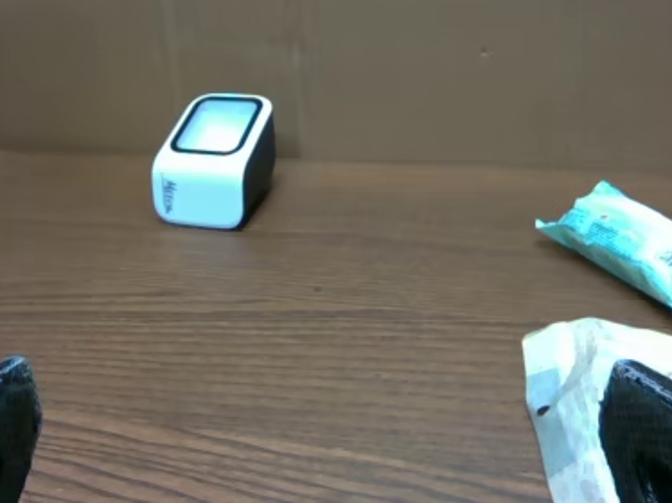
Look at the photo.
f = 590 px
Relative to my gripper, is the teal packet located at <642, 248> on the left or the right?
Right.
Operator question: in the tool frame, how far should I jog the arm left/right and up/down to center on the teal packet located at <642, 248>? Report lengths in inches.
Right 8.6 in; down 5.3 in.
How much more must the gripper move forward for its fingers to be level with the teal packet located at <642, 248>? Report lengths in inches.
About 10.5 in.
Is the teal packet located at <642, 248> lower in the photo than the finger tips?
No.
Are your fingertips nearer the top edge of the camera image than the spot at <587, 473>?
Yes.
